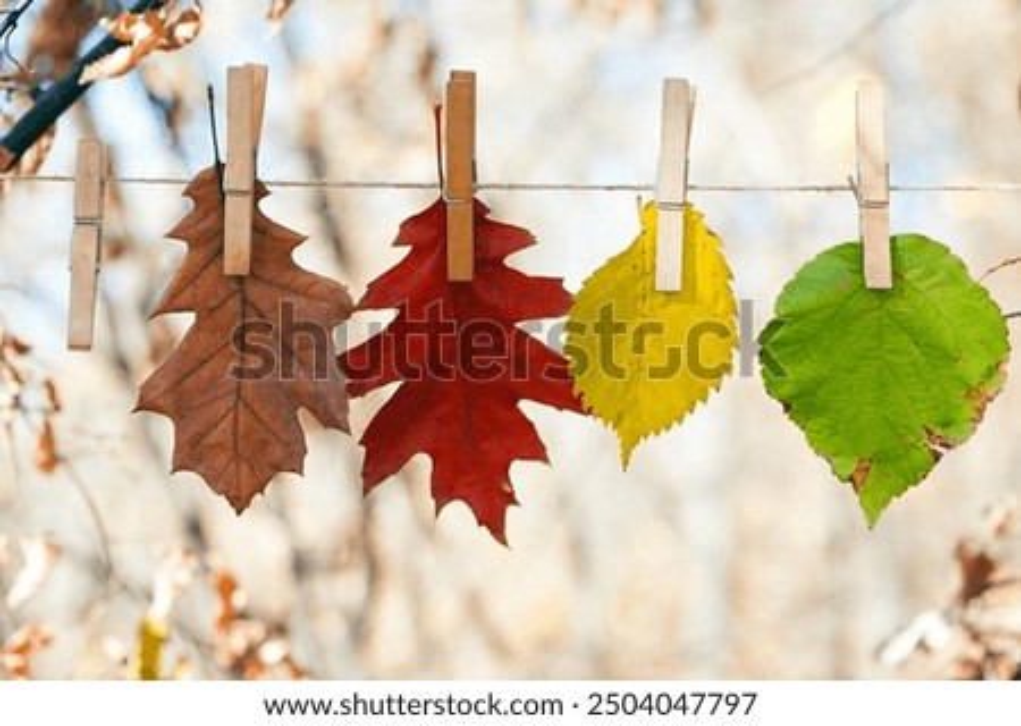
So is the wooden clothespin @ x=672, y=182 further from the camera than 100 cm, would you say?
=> No.
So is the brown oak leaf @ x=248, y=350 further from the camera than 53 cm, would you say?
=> Yes.
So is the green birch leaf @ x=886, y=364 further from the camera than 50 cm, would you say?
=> Yes.
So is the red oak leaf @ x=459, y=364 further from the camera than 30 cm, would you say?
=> Yes.
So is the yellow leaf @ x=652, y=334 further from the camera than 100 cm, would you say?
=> No.
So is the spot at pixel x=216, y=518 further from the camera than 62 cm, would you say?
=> Yes.
